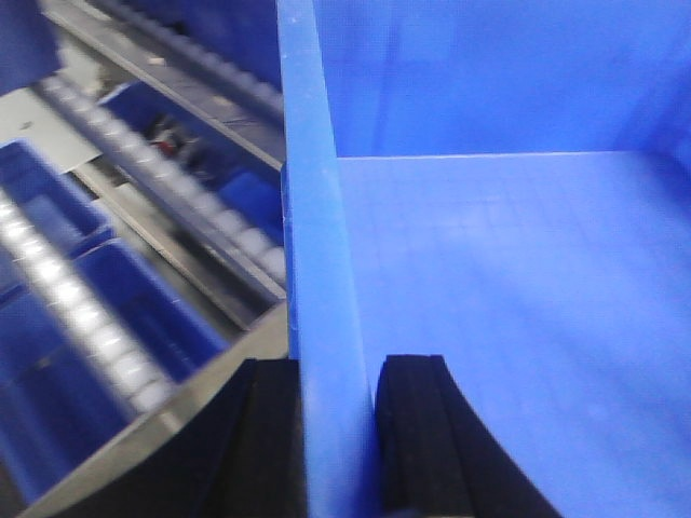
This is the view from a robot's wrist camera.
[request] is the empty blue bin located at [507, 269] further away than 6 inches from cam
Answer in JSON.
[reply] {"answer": true}
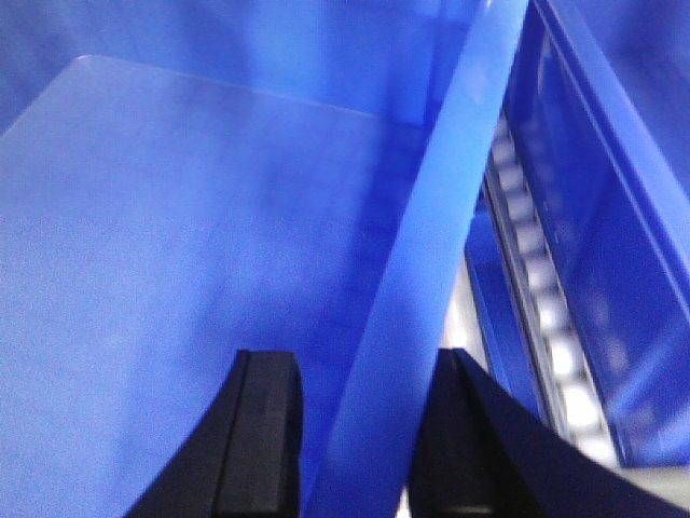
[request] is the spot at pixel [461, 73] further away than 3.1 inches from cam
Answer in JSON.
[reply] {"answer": true}
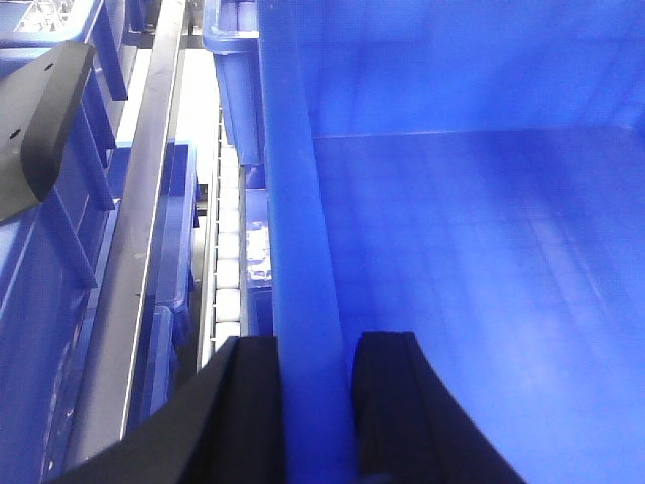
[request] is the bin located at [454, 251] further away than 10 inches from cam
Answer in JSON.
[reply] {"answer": true}
